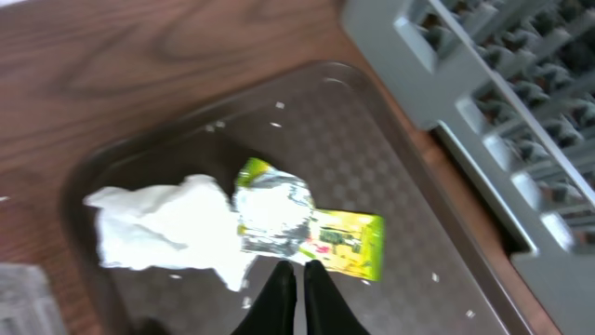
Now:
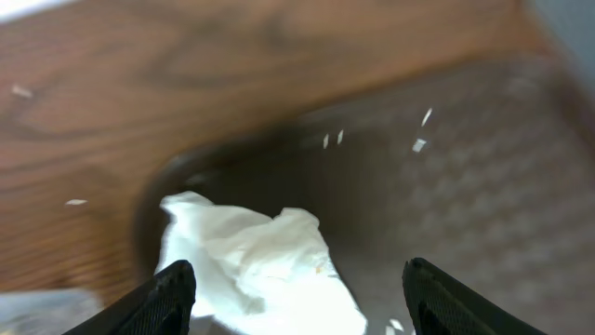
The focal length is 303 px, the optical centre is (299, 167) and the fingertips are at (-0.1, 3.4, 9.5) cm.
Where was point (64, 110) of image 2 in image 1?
out of view
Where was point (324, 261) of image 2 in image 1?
[224, 204]
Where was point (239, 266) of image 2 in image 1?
[162, 225]
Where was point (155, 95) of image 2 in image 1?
[64, 104]
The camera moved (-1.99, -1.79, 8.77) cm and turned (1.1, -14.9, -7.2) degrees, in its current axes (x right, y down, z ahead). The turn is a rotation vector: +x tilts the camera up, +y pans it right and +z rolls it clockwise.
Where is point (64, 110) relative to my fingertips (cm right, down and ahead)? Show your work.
In image 1: out of view, so can't triangulate
Depth by eye: about 21.1 cm
Right of the camera: about -16.6 cm
Down from the camera: about -4.1 cm
Offset = (right, down, depth) - fingertips = (-16.6, -4.1, 21.1) - (-0.1, 3.4, 9.5) = (-16.5, -7.5, 11.6) cm
Between the fingers? no
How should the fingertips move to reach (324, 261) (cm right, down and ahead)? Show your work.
In image 1: (224, 204)
Lens distortion: small
Without the rotation = (224, 204) rotated by (-1.1, 14.9, 7.2) degrees = (300, 204)
Shift in y = 204 - 261 = -57 px
Pixels from centre = 204 - 167 = 37 px
Depth = (focal length * move down - pixels from centre * move ahead) / shift = (303 * (-1.79) - 37 * 8.77) / (-57) = (-542.37 - 324.49) / (-57) = -866.86 / (-57) = 15.2 cm
Right of the camera = (x - centre x) * depth / focal length = (324 - 299) * 15.2 / 303 = 1.3 cm
Down from the camera = (y - centre y) * depth / focal length = (261 - 167) * 15.2 / 303 = 4.7 cm
Offset = (right, down, depth) - fingertips = (1.3, 4.7, 15.2) - (-0.1, 3.4, 9.5) = (1.4, 1.3, 5.7) cm
Between the fingers? no
